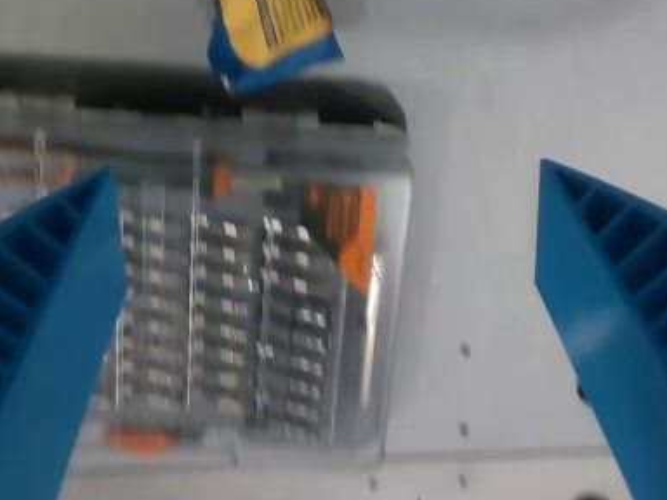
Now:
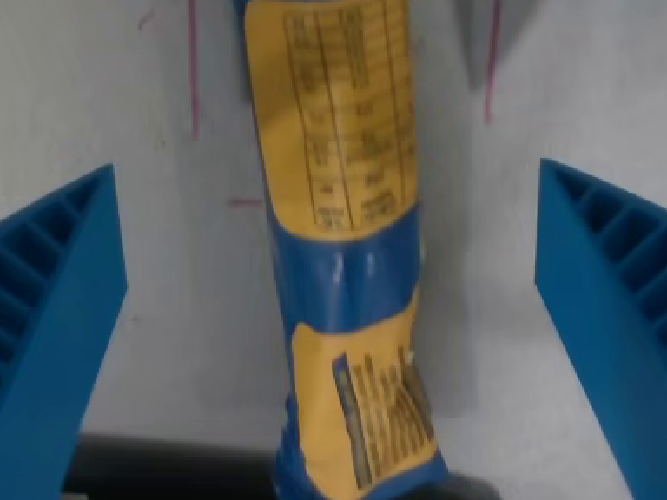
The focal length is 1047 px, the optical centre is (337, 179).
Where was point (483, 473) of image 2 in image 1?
[377, 76]
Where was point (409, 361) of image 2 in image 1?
out of view
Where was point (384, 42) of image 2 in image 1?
out of view
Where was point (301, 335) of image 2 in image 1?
out of view
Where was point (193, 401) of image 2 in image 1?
[149, 24]
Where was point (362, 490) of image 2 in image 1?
[272, 51]
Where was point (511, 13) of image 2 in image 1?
out of view
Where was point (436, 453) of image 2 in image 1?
[330, 33]
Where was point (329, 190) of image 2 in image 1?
out of view
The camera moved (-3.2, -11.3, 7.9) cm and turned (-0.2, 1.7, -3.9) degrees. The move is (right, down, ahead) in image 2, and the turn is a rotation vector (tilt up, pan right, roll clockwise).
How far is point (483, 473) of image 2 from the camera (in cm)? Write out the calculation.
Match in image 1: (377, 76)
Lens distortion: small
With the camera's turn undone = (377, 76) rotated by (0.2, -1.7, 3.9) degrees = (353, 74)
Parallax in y = 74 - 473 = -399 px
Pixels from centre = 74 - 179 = -105 px
Depth = (focal length * move down - pixels from centre * move ahead) / parallax = (1047 * (-11.3) - (-105) * 7.9) / (-399) = (-11831.1 - (-829.5)) / (-399) = -11001.6 / (-399) = 27.6 cm
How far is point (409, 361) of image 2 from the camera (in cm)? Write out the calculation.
Match in image 1: out of view, so can't triangulate
Depth by eye ≈ 23.2 cm
